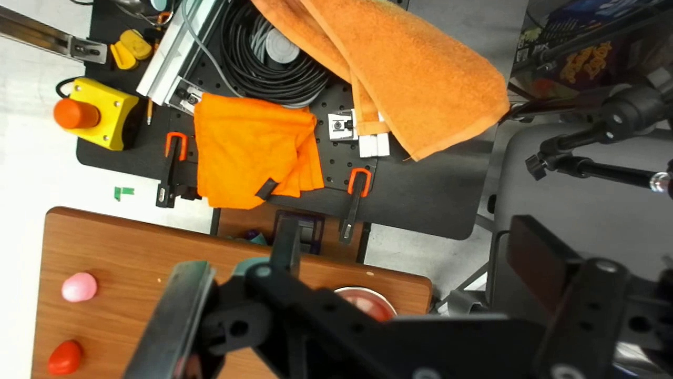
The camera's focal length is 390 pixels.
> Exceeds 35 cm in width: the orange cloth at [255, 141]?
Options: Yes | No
No
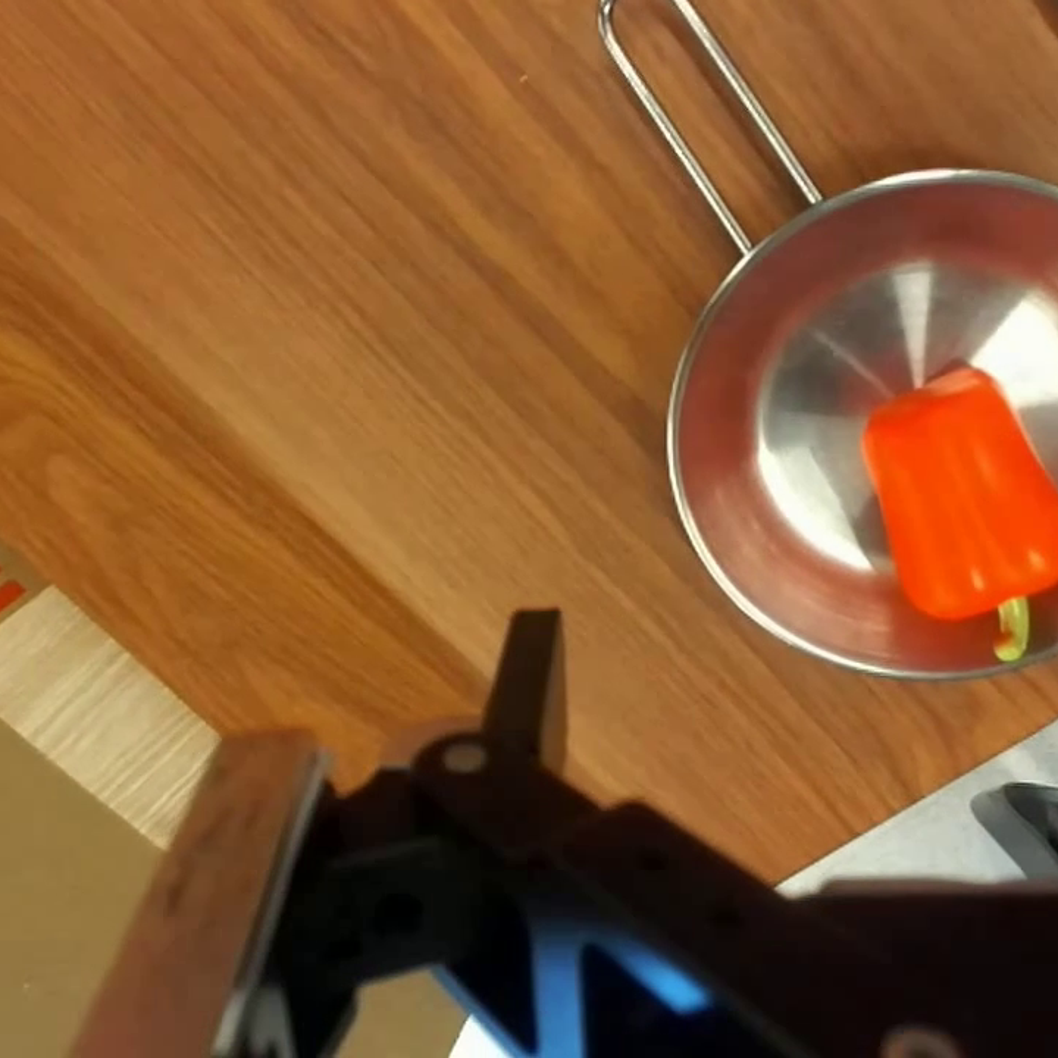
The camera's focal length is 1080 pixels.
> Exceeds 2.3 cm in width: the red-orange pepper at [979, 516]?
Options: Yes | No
Yes
